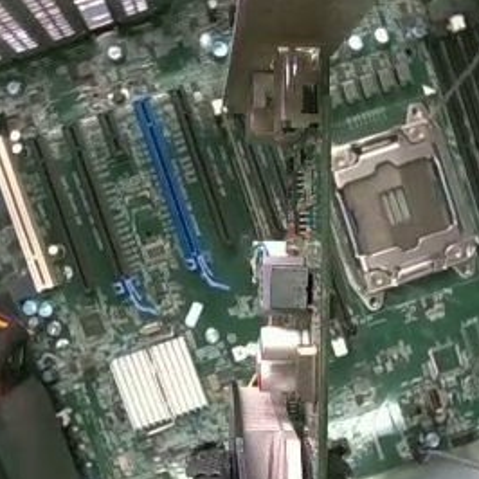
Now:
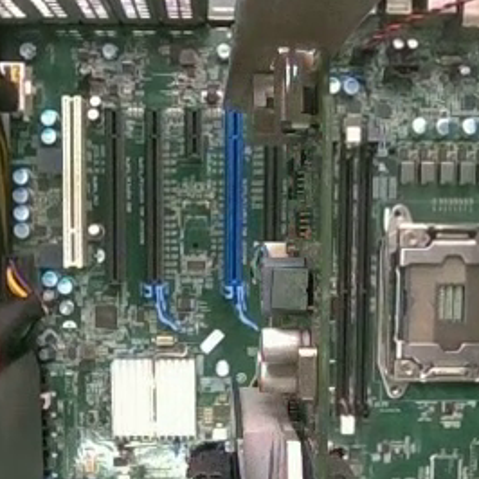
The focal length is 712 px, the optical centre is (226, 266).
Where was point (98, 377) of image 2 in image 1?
[103, 381]
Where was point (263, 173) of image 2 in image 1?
[187, 148]
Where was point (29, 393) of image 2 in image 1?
[44, 414]
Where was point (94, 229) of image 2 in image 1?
[54, 250]
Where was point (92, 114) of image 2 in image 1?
[16, 148]
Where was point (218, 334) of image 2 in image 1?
[197, 305]
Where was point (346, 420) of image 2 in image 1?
[337, 344]
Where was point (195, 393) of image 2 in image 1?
[194, 366]
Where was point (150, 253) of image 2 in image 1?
[111, 254]
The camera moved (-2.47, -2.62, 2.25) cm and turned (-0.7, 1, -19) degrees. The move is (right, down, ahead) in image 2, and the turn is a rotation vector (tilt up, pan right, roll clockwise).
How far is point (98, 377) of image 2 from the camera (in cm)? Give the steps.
In image 1: (103, 381)
Lens distortion: small
Corrected for the turn = (103, 381) rotated by (0.7, -1, 19) degrees = (61, 324)
Disparity in y = 324 − 377 = -53 px
Pixels from centre = 324 − 266 = 58 px
Depth = (focal length × move down − pixels from centre × move ahead) ÷ disparity = (712 × (-2.62) − 58 × 2.25) ÷ (-53) = (-1865.44 − 130.5) ÷ (-53) = -1995.94 ÷ (-53) = 37.7 cm
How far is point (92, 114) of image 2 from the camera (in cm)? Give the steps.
In image 1: (16, 148)
Lens distortion: small
Corrected for the turn = (16, 148) rotated by (0.7, -1, 19) degrees = (54, 74)
Disparity in y = 74 − 114 = -40 px
Pixels from centre = 74 − 266 = -192 px
Depth = (focal length × move down − pixels from centre × move ahead) ÷ disparity = (712 × (-2.62) − (-192) × 2.25) ÷ (-40) = (-1865.44 − (-432)) ÷ (-40) = -1433.44 ÷ (-40) = 35.8 cm
